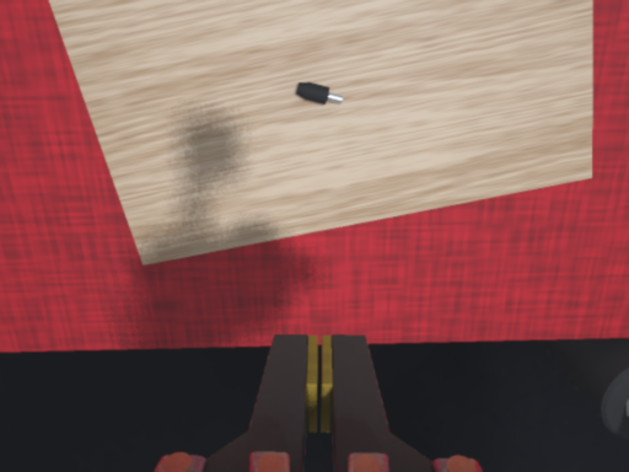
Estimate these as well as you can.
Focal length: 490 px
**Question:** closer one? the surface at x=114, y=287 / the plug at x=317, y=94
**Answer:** the plug at x=317, y=94

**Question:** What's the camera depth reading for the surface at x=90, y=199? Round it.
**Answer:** ~37cm

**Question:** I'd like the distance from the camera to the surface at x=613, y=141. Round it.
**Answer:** ~36cm

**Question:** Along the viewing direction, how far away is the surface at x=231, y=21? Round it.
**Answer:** ~33cm

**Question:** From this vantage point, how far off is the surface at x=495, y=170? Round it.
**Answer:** ~37cm

